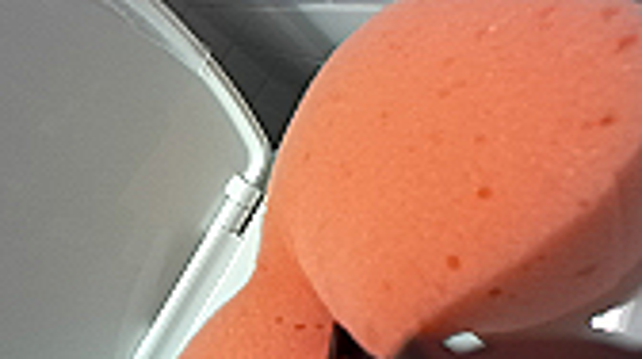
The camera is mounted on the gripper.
Operator: I'd like the distance from the camera to the point at (189, 112). In cm, please.
Robot: 26 cm.
Operator: In terms of distance to the camera, which is greater: the point at (97, 177) or the point at (181, 269)?
Robot: The point at (181, 269).
Operator: Is the point at (162, 246) nearer the camera than the point at (21, 97) is?
Robot: No.
Operator: So how far away from us is the point at (238, 273) in this picture, in cm?
Robot: 27 cm.
